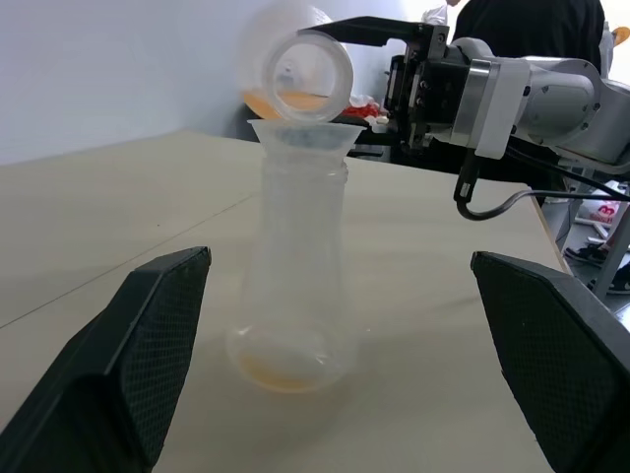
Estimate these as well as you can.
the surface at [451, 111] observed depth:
23 cm.
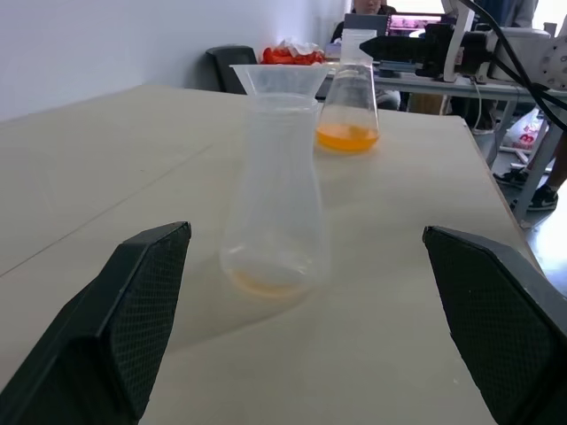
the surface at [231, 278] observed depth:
26 cm.
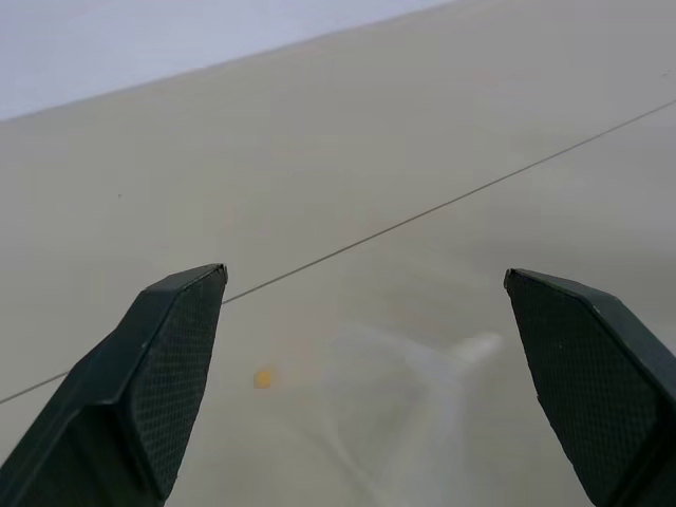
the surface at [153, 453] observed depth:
6 cm.
